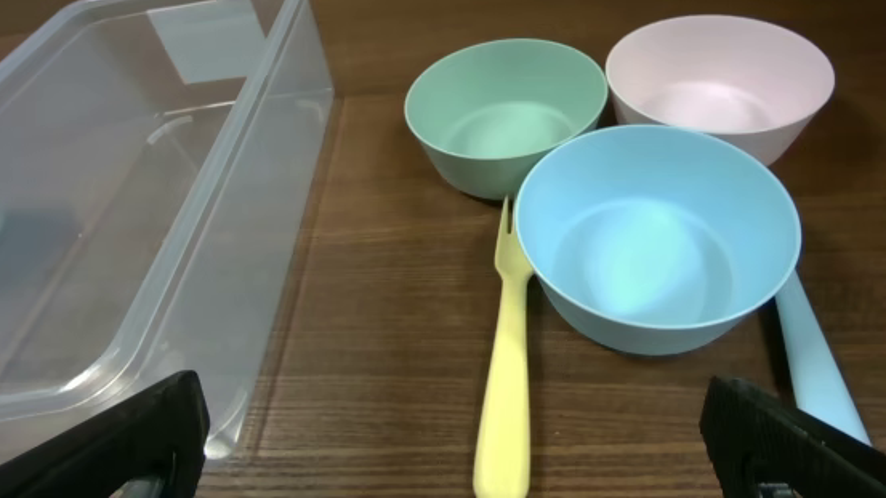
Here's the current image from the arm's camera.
> Align with the yellow fork: left or right?
right
> Lateral offset, tool tip to the light blue utensil handle in inches? Use signs: + is right.
5.6
> Please report the distance between the lens and the blue bowl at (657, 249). (in inches)
10.6
> What's the approach-axis offset to the light blue utensil handle from the fingertips in inches?
3.6
